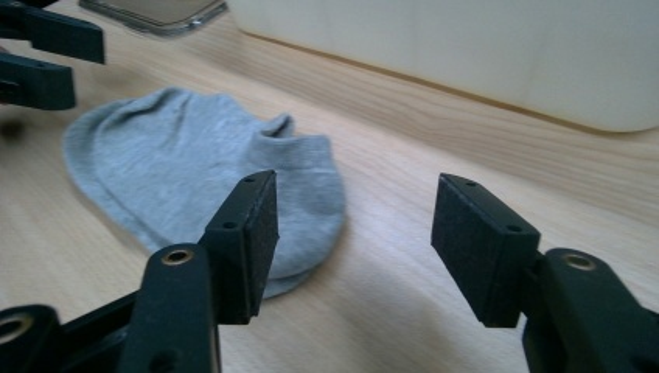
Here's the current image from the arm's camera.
Pixel x=317, y=76 is farther from the camera than pixel x=95, y=188 by 4.2 cm.
The distance from the camera to pixel x=389, y=132 is 17.4 cm.
Weighing pixel x=627, y=185 against pixel x=157, y=106 for camera distance, the nearer is pixel x=627, y=185.
Relative to the camera, pixel x=628, y=151 sits at a depth of 14.4 cm.
